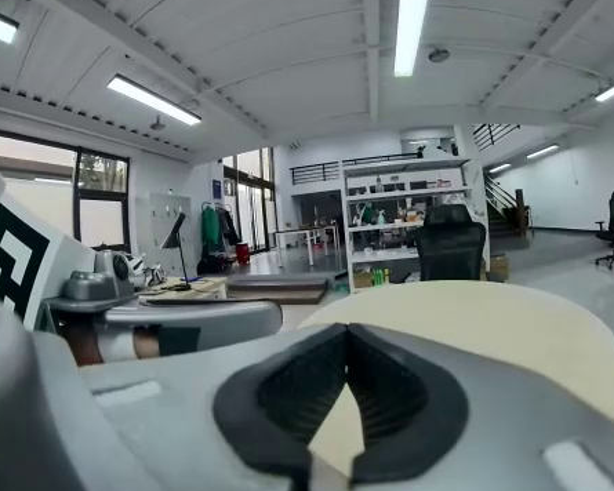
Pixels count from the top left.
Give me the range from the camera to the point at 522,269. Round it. around 2.2 m
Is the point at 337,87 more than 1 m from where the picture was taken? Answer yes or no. yes
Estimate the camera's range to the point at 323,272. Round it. around 3.7 m
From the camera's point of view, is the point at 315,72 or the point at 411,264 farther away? the point at 411,264
